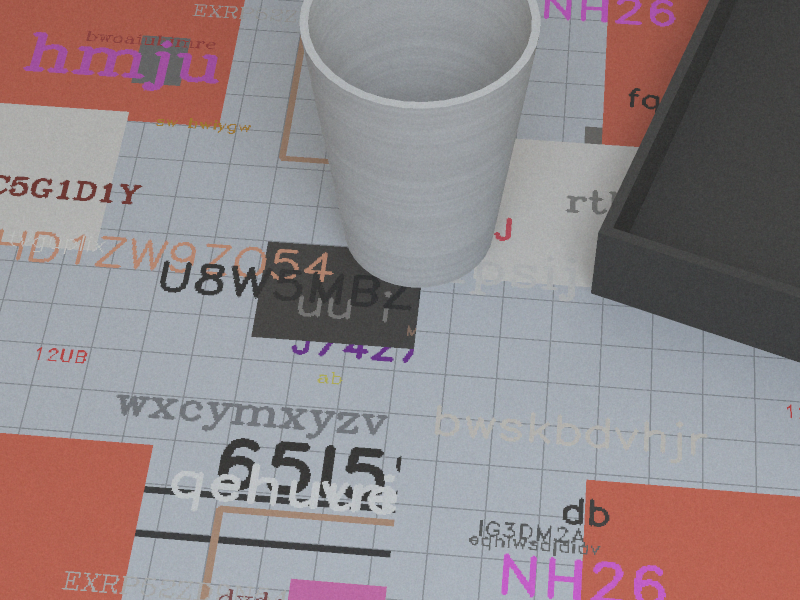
Along the viewing axis, the surface at (749, 111) lies beyond the cup at (419, 153) by 12.7cm.
Measured from the camera, the closer of the surface at (396, 142) and the surface at (314, 137) is the surface at (396, 142).
In this image, the depth of the surface at (5, 539) is roughly 68.3cm.
The surface at (745, 323) is at a depth of 72.3cm.
The cup at (419, 153) and the surface at (5, 539) sit about 19.9cm from each other.
